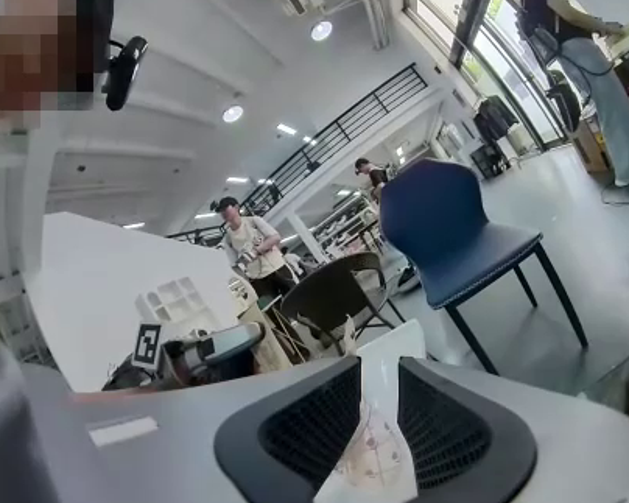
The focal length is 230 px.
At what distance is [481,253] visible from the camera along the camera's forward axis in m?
0.611

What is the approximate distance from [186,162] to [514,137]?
9145mm

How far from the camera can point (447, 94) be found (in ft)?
14.039

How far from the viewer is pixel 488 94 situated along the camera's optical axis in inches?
125.57

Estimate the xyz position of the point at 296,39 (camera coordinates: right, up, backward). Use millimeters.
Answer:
(-793, 5318, -4959)

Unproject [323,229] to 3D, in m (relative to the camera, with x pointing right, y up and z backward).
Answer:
(0.242, 0.652, -7.143)

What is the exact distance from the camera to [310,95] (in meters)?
6.036

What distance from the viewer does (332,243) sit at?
689.8cm

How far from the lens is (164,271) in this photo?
161.75 inches

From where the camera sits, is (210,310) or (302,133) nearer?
(210,310)

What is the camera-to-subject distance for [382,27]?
4333mm

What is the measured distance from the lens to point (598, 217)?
2.407ft

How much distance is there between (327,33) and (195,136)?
4641 millimetres

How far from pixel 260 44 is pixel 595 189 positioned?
6912 millimetres

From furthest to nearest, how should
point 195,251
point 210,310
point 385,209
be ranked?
point 195,251 → point 210,310 → point 385,209

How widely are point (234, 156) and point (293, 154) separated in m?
1.896

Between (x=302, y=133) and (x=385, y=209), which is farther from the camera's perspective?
(x=302, y=133)

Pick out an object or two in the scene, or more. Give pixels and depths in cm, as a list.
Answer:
- white packet (368,460): 20.1 cm
